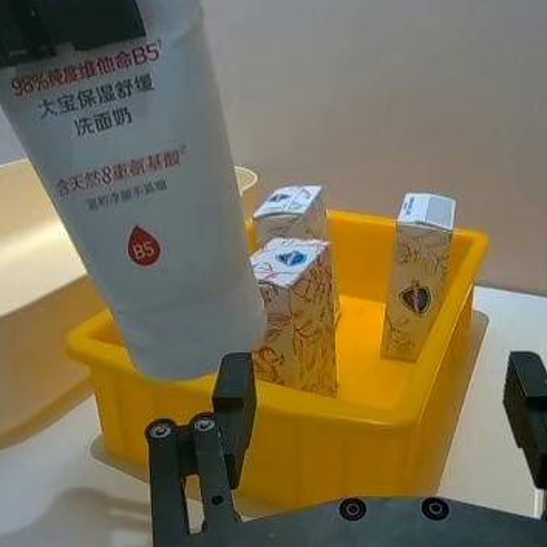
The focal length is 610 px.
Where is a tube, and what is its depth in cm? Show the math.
Pixel: (119, 125)
Edge pixels: (21, 140), (206, 46)
Span in the image = sqrt((206 - 21)^2 + (140 - 46)^2) = 208 px
Physical span: about 5.7 cm
Distance = focal length * physical span / span in the image = 610 * 5.7 / 208 = 16.7 cm
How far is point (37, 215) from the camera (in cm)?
61.0
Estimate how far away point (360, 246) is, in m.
0.480
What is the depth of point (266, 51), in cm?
53.0
